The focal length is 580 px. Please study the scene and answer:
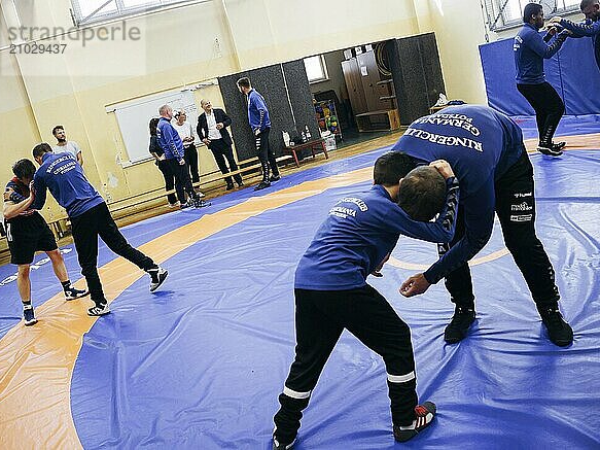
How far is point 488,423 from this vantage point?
2.52 m

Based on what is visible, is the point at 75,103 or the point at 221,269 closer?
the point at 221,269

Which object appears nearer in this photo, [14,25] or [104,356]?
[104,356]

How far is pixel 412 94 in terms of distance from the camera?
13.9 meters

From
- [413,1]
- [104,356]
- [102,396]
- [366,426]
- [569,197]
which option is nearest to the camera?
[366,426]

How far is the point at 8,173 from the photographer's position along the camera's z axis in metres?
11.3

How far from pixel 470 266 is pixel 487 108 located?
6.01 feet

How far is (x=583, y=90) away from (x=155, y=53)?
8.08 m

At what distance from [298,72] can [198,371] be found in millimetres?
9963

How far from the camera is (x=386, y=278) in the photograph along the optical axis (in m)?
4.65

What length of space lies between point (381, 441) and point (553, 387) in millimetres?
830

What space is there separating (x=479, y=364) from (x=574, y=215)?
2.36 metres

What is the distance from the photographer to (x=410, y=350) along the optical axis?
2.54 metres

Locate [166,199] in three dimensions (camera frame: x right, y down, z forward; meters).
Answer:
(-2.84, -0.55, 12.36)

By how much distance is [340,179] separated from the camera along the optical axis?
9.10m

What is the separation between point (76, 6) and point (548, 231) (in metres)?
10.5

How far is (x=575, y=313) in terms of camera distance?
327 cm

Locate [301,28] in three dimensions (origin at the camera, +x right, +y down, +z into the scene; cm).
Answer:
(2, -441, 1303)

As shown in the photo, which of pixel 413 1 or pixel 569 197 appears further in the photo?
pixel 413 1

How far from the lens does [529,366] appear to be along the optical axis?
9.47ft

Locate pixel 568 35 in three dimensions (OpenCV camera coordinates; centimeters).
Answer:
(318, -224, 688)

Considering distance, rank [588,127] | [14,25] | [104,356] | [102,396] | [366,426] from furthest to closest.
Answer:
[14,25], [588,127], [104,356], [102,396], [366,426]

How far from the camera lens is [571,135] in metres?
7.77
